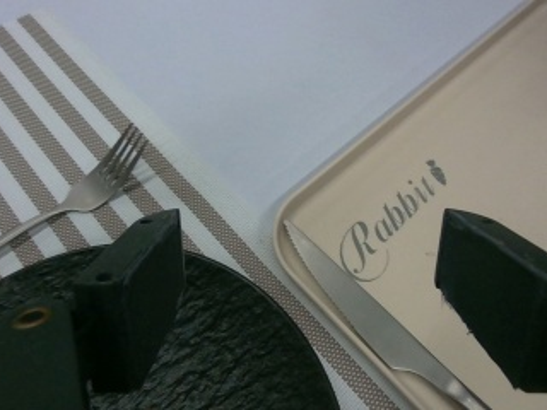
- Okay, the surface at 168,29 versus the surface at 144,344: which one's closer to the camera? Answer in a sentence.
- The closer one is the surface at 144,344.
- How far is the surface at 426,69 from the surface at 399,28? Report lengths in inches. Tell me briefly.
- About 2.0 inches, straight-line.
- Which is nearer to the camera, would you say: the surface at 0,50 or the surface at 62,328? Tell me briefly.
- the surface at 62,328
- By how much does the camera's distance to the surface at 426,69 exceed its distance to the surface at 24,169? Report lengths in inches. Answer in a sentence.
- My estimate is 2.3 inches.
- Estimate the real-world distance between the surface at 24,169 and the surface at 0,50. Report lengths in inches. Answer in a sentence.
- I'd say 4.6 inches.
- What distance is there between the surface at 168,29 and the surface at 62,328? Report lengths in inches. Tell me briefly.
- approx 11.7 inches
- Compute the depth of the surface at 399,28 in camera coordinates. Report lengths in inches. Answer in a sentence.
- I'd say 12.6 inches.
